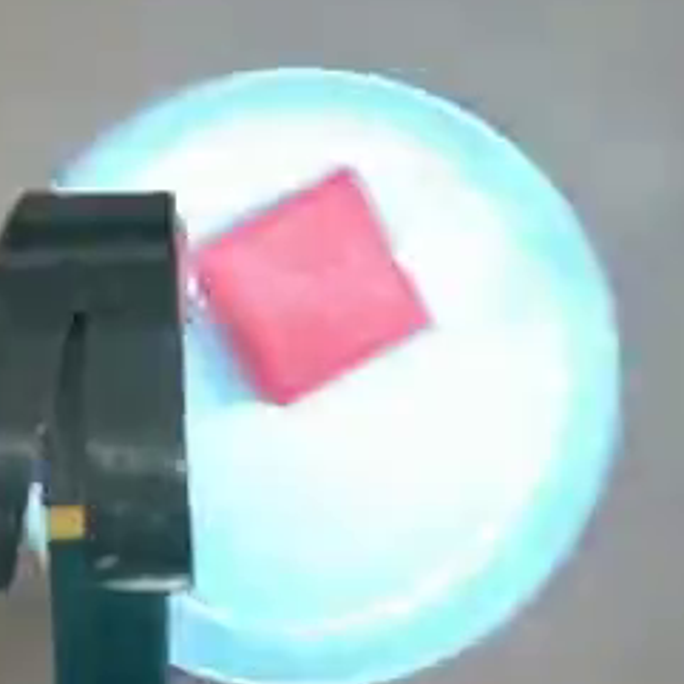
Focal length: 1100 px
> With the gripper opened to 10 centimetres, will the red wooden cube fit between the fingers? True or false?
True.
